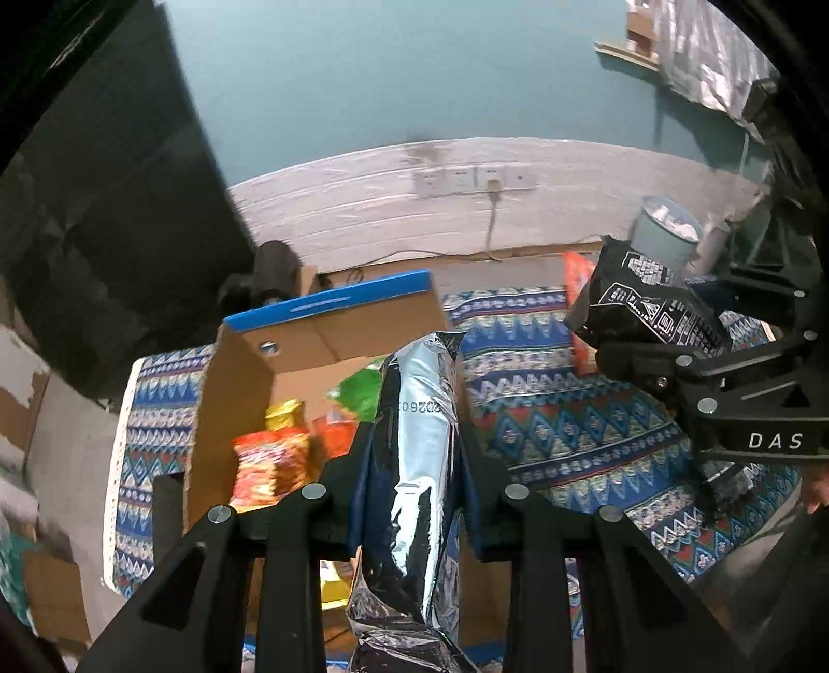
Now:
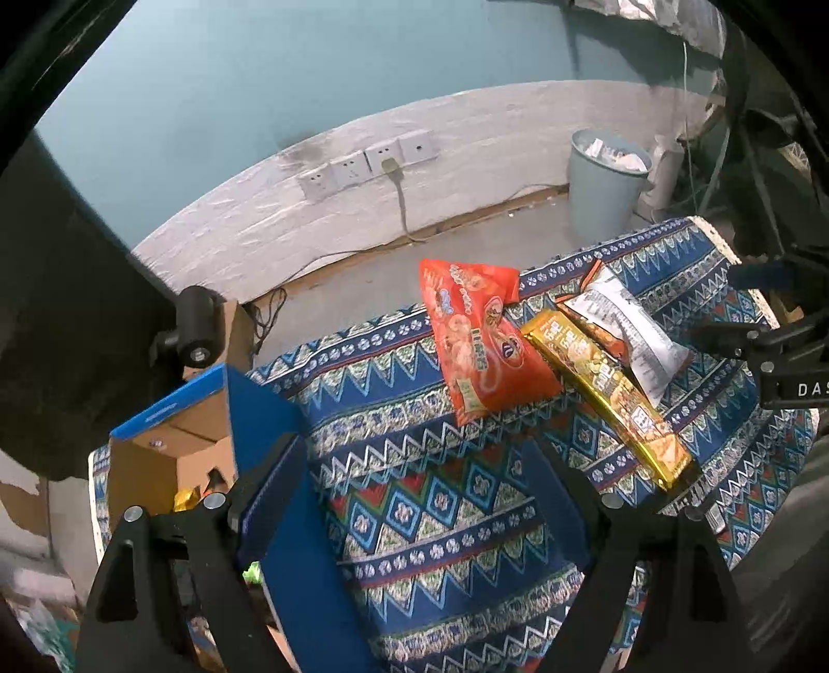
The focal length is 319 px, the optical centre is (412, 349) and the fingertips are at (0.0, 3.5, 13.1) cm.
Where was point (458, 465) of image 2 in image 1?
[578, 404]
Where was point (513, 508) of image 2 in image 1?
[615, 444]
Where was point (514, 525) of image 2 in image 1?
[616, 457]
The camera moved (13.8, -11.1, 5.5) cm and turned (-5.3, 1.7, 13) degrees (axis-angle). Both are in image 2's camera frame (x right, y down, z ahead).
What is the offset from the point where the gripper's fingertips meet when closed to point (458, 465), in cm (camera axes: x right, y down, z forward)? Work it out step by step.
In image 1: (578, 404)
Lens distortion: significant, but it mostly cancels in the depth
With the camera's turn undone = (578, 404) rotated by (5.3, -1.7, -13) degrees = (570, 337)
Disparity in y = 337 - 465 = -128 px
Pixels from centre = 337 - 349 = -12 px
Depth = (focal length · move down - pixels from centre · move ahead) / disparity = (319 · (-11.1) - (-12) · 5.5) / (-128) = (-3540.9 - (-66)) / (-128) = -3474.9 / (-128) = 27.1 cm
Right of the camera ≈ 4.1 cm
Down from the camera ≈ 10.4 cm
Offset = (right, down, depth) - fingertips = (4.1, 10.4, 27.1) - (0.0, 3.5, 13.1) = (4.1, 6.9, 14.0) cm
If I closed now, would that point be between the fingertips? no
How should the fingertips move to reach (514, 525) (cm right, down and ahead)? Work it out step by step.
In image 1: (616, 457)
Lens distortion: too large to triangulate
Depth ≈ 23.0 cm
Right of the camera ≈ 8.6 cm
Down from the camera ≈ 14.9 cm
Offset = (right, down, depth) - fingertips = (8.6, 14.9, 23.0) - (0.0, 3.5, 13.1) = (8.6, 11.4, 9.9) cm
If I closed now, would that point be between the fingertips? no
